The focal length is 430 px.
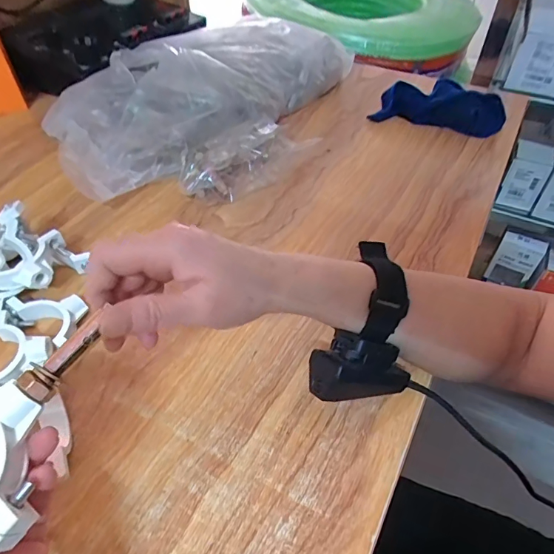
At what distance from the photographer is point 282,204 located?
485 mm

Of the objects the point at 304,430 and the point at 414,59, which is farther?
the point at 414,59

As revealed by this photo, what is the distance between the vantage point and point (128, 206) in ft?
1.584

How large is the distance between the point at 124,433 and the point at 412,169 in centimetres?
45.0

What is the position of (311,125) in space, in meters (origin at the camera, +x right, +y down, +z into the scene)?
(0.050, -0.218, 0.629)

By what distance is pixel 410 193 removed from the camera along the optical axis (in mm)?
510

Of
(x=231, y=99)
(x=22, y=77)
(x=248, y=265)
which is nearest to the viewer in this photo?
(x=248, y=265)

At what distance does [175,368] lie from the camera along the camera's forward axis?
33.8cm

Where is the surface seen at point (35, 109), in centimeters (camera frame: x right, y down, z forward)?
(-36.1, -24.8, 64.7)

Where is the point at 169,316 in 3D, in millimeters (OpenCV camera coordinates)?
(-55, 20, 216)

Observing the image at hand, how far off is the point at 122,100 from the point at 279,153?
204mm

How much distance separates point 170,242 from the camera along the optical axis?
8.88 inches

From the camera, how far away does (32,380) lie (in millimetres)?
201

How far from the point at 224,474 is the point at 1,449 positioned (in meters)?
0.143

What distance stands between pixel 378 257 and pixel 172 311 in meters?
0.167

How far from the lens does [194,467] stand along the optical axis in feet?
0.936

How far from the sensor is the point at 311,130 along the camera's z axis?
615 millimetres

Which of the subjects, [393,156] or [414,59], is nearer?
[393,156]

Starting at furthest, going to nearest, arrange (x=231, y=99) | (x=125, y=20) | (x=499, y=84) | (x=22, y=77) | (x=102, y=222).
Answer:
(x=125, y=20) > (x=499, y=84) > (x=22, y=77) > (x=231, y=99) > (x=102, y=222)

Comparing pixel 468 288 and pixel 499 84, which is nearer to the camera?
pixel 468 288

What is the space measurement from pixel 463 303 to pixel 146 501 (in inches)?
10.01

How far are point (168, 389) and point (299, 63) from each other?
492mm

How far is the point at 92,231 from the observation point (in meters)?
0.461
